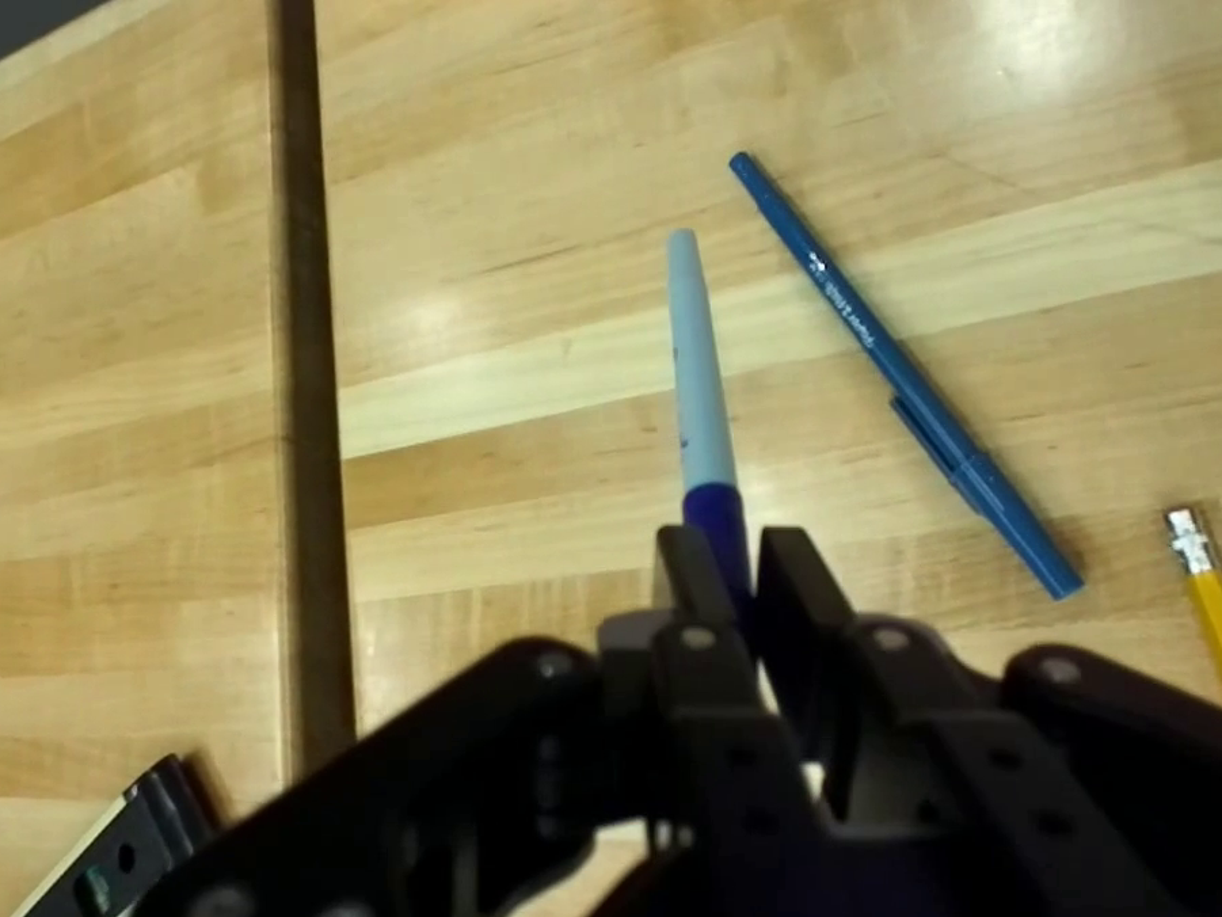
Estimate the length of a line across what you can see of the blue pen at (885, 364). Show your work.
Physical size ≈ 15.1 cm
Endpoints: (729, 166), (1069, 595)
Apparent size = sqrt((1069 - 729)^2 + (595 - 166)^2) = 547 px
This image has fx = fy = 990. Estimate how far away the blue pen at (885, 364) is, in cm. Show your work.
Distance = focal length * physical size / apparent size = 990 * 15.1 / 547 = 27.3 cm
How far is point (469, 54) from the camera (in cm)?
35.0
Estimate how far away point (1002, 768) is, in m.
0.095
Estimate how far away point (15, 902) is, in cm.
44.8
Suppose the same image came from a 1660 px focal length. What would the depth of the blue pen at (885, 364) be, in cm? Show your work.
Distance = focal length * physical size / apparent size = 1660 * 15.1 / 547 = 45.8 cm
